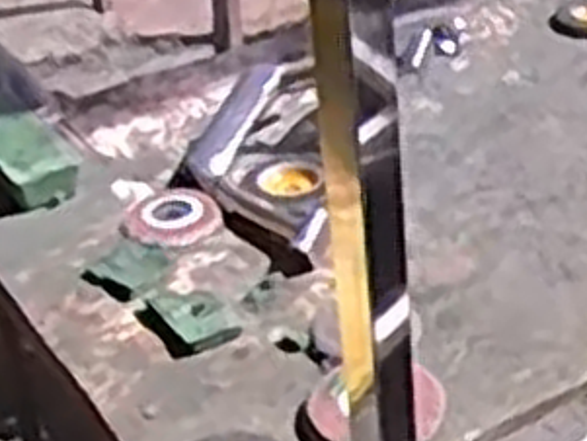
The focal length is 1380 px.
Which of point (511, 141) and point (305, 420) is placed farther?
point (511, 141)

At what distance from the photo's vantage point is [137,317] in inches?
43.86

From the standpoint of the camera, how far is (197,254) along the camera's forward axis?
3.872ft

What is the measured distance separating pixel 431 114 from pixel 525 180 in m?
0.152

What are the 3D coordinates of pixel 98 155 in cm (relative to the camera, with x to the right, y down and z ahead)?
(-18.6, -6.3, 135.2)

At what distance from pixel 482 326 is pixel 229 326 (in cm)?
19.8

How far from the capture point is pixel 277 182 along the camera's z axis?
1.278m

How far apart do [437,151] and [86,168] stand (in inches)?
12.69

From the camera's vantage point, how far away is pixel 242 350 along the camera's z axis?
1076 millimetres

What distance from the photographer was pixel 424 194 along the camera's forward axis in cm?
124.5

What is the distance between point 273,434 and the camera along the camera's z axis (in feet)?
3.246

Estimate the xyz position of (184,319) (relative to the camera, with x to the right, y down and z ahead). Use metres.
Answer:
(-0.084, 0.076, 1.098)

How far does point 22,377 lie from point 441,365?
0.689 m

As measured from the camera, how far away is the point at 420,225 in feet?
3.936

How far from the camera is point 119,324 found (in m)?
1.111

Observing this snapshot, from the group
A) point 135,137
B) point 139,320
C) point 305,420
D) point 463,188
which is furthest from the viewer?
point 135,137

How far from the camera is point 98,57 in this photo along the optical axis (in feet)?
7.692

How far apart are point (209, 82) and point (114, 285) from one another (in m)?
0.351

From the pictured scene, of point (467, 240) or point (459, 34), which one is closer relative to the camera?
point (467, 240)

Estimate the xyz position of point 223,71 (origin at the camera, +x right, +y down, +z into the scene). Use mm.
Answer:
(-73, -156, 1456)

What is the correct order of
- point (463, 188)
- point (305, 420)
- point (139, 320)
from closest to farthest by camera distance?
point (305, 420)
point (139, 320)
point (463, 188)

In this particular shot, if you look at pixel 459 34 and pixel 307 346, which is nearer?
pixel 307 346

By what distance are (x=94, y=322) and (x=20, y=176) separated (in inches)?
7.80
